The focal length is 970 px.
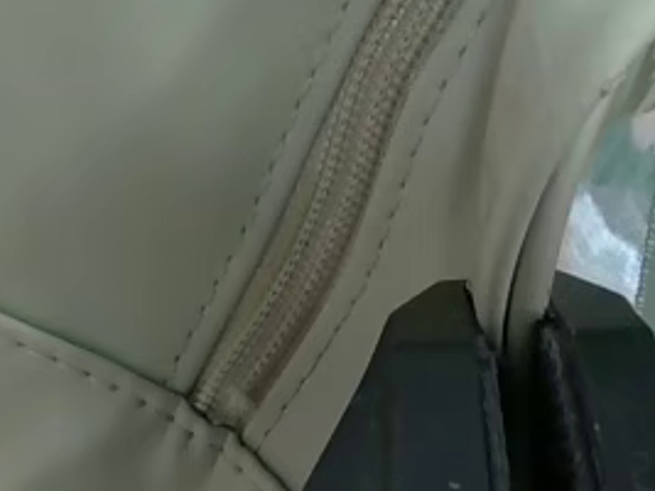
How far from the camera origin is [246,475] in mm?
121

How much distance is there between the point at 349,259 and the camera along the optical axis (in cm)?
11.3

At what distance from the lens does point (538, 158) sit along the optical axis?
8.7 centimetres

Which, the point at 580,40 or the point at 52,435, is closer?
the point at 580,40

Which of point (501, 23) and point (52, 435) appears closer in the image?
point (501, 23)

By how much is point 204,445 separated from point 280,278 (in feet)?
0.080

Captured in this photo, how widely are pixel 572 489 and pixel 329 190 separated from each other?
0.179ft

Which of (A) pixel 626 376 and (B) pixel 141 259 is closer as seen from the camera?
(A) pixel 626 376

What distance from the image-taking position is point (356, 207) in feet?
0.366

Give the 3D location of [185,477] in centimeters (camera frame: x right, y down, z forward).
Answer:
(-1.8, 3.0, 12.6)

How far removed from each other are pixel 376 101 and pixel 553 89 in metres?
0.025

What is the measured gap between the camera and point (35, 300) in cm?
12.9

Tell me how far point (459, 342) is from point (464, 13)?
4.2cm

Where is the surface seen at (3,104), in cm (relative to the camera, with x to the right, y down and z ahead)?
(-4.1, -1.8, 12.8)

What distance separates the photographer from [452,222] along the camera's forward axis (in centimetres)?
10.3

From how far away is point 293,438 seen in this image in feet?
0.382

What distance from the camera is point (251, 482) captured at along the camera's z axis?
120mm

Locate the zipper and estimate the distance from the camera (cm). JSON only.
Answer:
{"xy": [374, 136], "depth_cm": 11.0}
